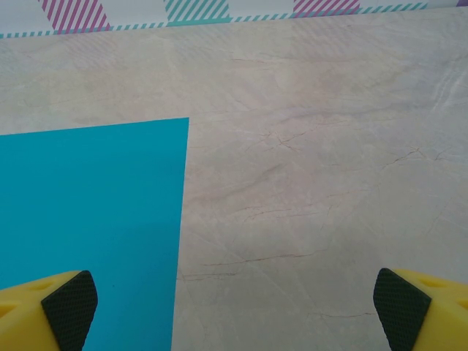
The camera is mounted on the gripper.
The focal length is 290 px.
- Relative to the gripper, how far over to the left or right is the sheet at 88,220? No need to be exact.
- left 10 cm
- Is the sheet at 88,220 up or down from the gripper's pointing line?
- down
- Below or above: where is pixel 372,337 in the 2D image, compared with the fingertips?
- below
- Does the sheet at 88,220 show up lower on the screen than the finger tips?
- no
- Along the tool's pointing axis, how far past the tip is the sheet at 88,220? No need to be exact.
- approximately 9 cm
